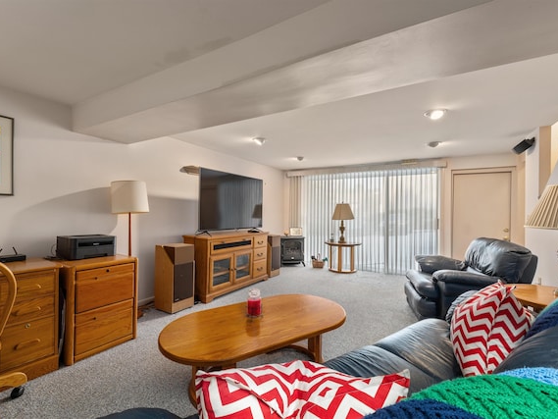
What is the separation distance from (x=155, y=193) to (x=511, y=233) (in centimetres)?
551

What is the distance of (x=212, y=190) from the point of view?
3.82 m

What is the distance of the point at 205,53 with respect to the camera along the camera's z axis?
1725 mm

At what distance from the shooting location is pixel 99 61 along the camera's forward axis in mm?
1812

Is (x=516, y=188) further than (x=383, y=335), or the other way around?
(x=516, y=188)

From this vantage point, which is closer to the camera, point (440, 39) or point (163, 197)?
point (440, 39)

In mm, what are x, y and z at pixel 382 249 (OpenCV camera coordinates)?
(2057, 799, 5419)

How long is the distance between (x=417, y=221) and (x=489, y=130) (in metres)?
2.17

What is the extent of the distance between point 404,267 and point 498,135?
105 inches

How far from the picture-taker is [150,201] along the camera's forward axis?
3.44m

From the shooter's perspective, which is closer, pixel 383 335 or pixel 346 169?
pixel 383 335

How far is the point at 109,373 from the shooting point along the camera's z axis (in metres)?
1.93

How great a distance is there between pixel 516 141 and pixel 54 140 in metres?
5.55

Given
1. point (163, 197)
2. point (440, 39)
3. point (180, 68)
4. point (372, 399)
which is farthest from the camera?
point (163, 197)

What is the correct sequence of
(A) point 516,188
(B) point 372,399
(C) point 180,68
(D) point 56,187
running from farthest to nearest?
(A) point 516,188 → (D) point 56,187 → (C) point 180,68 → (B) point 372,399

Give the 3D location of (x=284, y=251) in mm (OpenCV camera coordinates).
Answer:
(121, 908, 5821)

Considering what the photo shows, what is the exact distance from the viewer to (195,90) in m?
1.79

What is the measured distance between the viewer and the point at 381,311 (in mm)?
3228

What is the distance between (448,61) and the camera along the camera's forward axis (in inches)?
54.9

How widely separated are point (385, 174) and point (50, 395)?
216 inches

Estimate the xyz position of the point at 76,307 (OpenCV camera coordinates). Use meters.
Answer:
(-1.57, 0.76, 2.06)

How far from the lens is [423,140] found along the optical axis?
12.4 ft

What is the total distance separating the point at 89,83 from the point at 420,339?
3.00 meters
